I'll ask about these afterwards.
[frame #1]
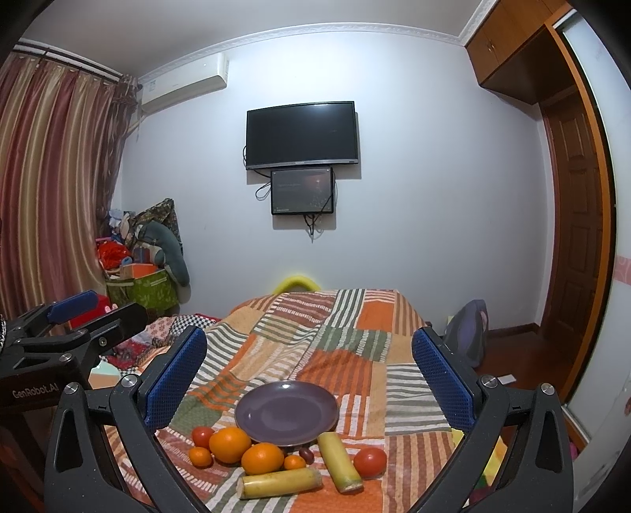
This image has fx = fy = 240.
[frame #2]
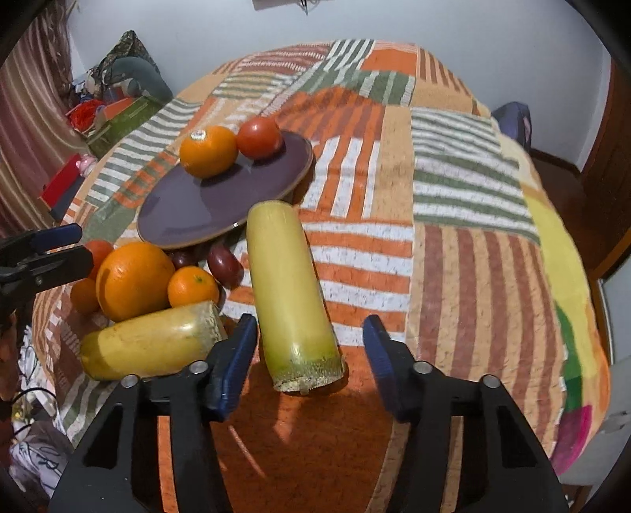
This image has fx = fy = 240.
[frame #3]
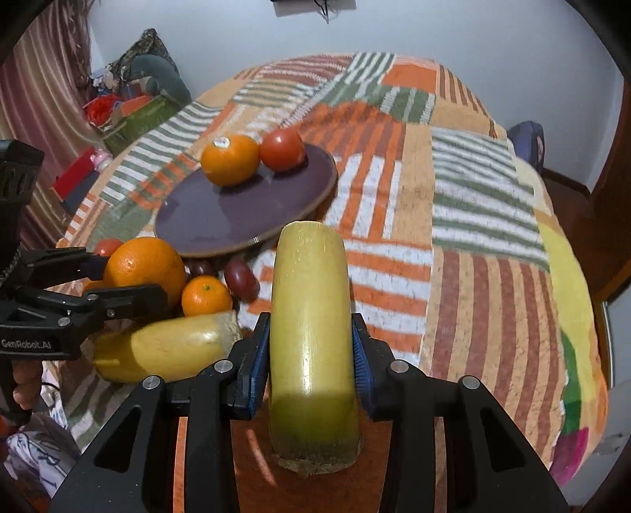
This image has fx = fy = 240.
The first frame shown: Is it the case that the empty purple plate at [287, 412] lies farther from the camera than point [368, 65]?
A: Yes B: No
B
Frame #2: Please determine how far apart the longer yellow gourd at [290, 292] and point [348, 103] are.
1 ft
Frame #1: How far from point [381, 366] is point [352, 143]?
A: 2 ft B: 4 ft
B
